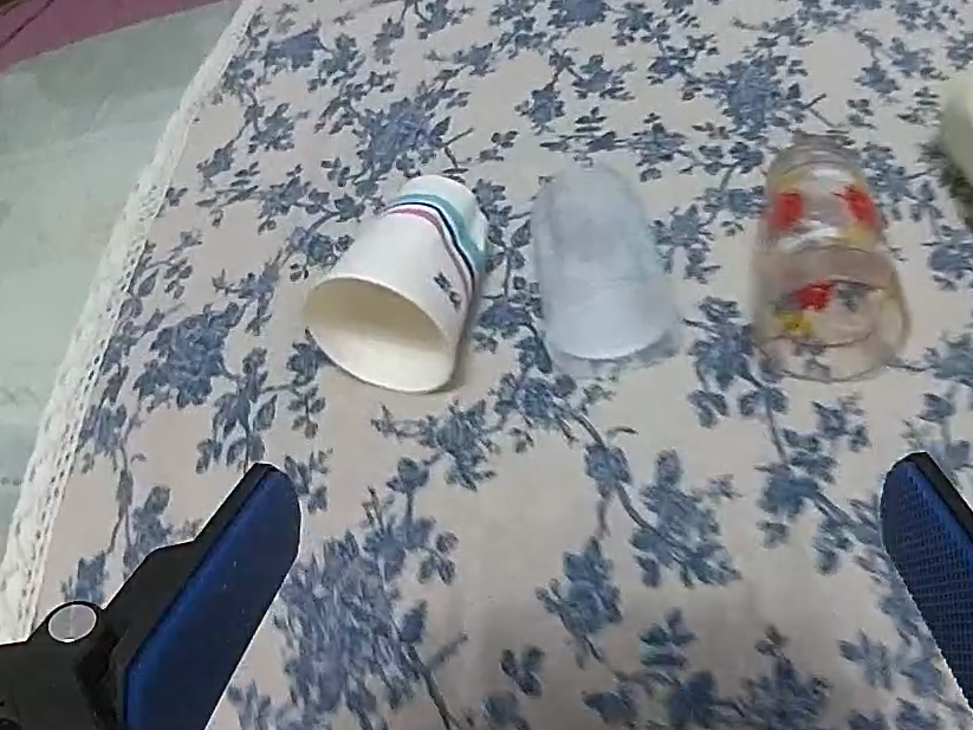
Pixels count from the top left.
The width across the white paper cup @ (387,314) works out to 6.0 cm.
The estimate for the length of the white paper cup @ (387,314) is 9.9 cm.
